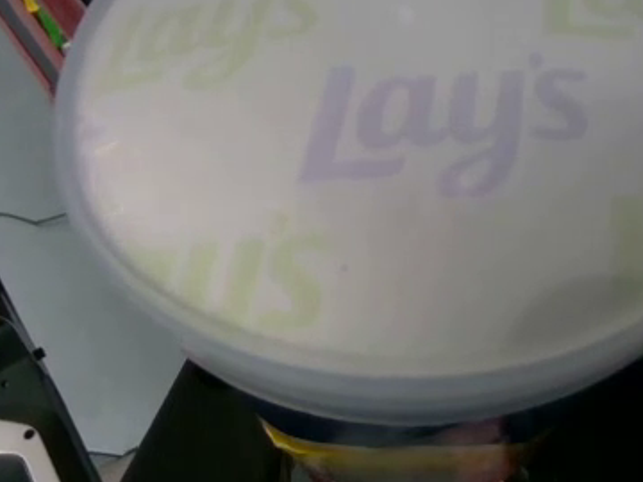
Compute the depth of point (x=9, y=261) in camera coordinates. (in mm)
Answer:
roughly 1425 mm
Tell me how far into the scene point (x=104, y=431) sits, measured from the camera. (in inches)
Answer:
roughly 47.6 in
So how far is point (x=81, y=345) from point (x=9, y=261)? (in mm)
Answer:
roughly 307 mm
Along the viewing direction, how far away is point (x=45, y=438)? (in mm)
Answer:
roughly 452 mm
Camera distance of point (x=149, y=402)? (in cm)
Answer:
roughly 121.8 cm
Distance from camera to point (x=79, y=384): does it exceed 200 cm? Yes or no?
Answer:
no
